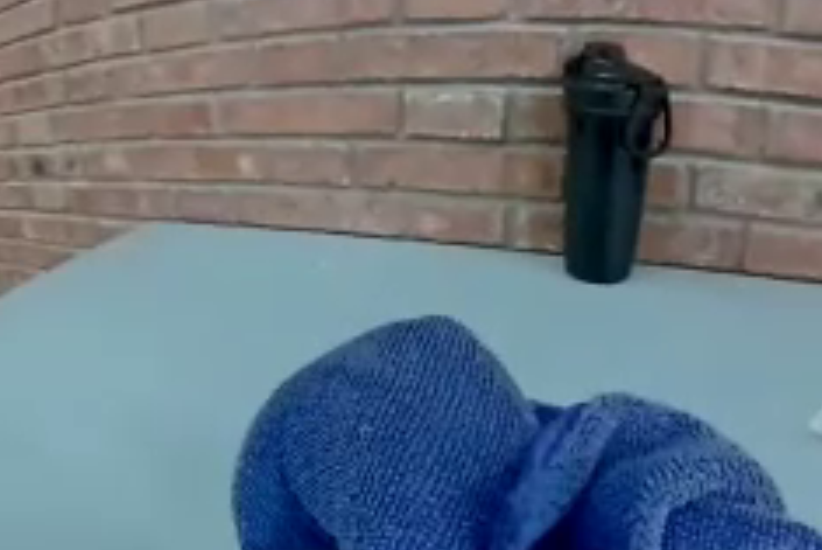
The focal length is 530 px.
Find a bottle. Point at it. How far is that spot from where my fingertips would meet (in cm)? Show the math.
Where the fingertips would meet: at (402, 531), depth: about 10.7 cm
Bottle: at (613, 162), depth: about 44.1 cm
Ahead = object depth - fingertip depth = 44.1 - 10.7 = 33.4 cm
Right of the fingertips: about 16.2 cm
Down from the fingertips: about -15.8 cm
Total distance = sqrt(ahead^2 + right^2 + down^2) = sqrt(33.4^2 + 16.2^2 + (-15.8)^2) = 40.3 cm
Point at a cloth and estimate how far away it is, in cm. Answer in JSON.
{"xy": [456, 464], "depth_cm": 9.4}
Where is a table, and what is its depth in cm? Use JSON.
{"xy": [15, 411], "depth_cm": 33.8}
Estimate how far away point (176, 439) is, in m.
0.318
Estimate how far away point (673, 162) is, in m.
0.488
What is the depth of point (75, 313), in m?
0.476
